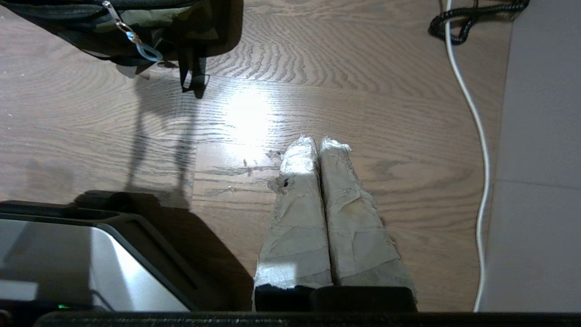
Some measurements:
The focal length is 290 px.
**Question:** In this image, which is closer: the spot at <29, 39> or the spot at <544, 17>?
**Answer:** The spot at <544, 17>.

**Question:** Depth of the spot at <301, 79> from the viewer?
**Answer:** Roughly 58.1 cm.

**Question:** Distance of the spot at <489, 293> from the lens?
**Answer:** Roughly 58.3 cm.

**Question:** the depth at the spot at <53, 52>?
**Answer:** Roughly 58.3 cm.

